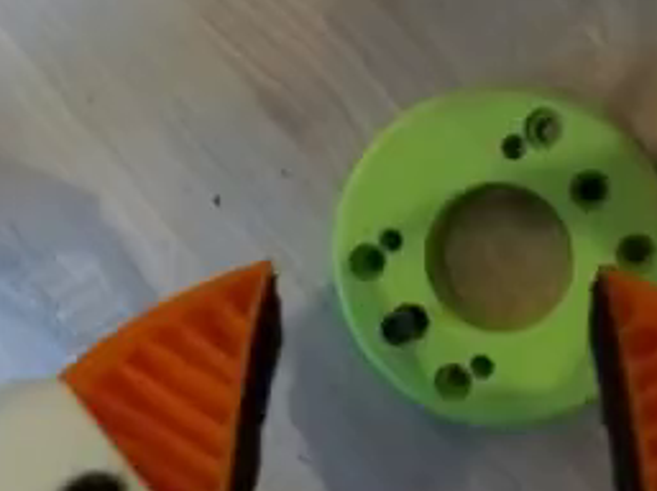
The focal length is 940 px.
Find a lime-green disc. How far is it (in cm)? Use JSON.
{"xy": [481, 139], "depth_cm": 23.7}
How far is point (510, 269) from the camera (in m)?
0.252
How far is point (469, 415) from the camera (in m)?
0.242
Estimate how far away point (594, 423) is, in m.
0.254
